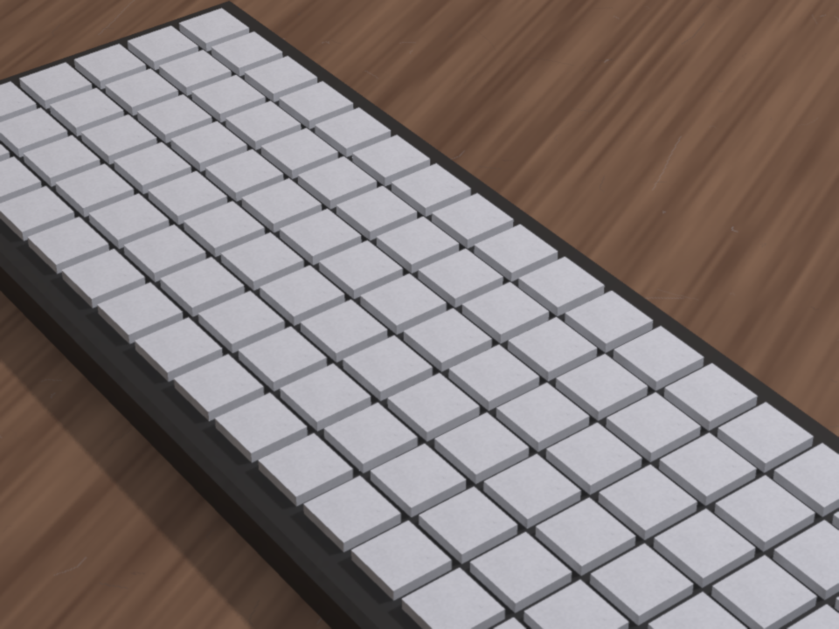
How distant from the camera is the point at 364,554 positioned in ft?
1.48

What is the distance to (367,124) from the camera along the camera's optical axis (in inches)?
23.39

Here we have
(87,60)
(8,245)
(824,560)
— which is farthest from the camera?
(87,60)

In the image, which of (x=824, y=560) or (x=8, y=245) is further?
(x=8, y=245)

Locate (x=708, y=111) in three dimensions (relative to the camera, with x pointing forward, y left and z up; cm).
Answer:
(63.2, -9.1, 6.4)

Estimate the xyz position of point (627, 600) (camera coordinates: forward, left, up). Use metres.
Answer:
(0.440, -0.045, -0.062)

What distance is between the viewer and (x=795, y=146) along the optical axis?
616 millimetres

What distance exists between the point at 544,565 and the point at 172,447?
10.1cm

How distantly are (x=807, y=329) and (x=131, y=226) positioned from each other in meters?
0.19

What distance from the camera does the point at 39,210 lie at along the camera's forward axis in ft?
1.83

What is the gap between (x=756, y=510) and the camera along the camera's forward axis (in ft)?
1.52

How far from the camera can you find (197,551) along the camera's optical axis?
476 millimetres

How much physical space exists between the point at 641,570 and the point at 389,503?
0.197 feet

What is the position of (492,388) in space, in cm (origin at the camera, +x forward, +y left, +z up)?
(49.7, -1.8, -1.8)

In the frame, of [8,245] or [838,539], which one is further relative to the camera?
[8,245]

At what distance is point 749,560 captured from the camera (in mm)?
454

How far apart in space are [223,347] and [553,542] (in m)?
0.11

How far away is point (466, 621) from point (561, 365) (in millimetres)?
91

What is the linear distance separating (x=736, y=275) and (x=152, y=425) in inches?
6.78

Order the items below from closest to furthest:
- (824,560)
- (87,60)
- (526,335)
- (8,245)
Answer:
1. (824,560)
2. (526,335)
3. (8,245)
4. (87,60)

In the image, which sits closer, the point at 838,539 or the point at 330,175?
the point at 838,539

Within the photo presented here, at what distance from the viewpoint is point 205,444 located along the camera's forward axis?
485 millimetres

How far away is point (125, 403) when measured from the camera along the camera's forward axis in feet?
1.67
